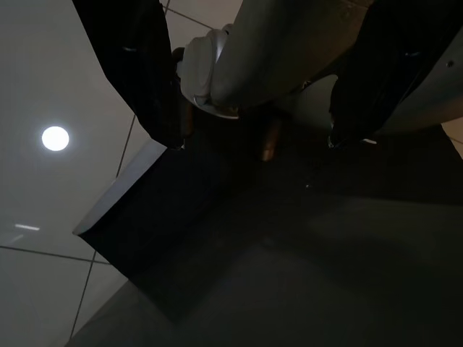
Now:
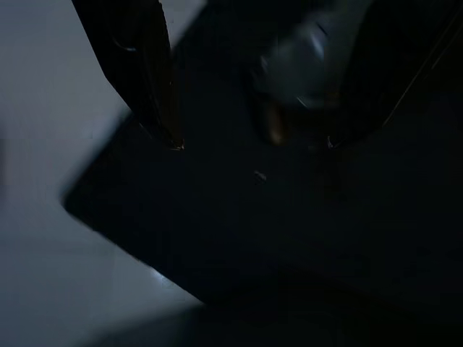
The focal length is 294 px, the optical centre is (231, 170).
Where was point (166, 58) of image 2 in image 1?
on the gripper
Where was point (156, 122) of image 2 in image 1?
on the gripper
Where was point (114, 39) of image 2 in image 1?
on the gripper
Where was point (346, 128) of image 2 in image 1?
on the gripper
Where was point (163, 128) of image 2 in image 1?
on the gripper
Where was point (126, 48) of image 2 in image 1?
on the gripper
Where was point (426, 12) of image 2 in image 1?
on the gripper
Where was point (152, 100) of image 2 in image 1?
on the gripper
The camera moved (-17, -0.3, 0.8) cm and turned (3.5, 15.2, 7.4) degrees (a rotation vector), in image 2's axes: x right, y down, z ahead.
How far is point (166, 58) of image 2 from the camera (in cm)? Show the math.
Same point in image 1: it moves with the camera, so can't triangulate
Depth ≈ 7.7 cm
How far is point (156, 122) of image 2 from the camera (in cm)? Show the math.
Same point in image 1: it moves with the camera, so can't triangulate
Depth ≈ 8.2 cm
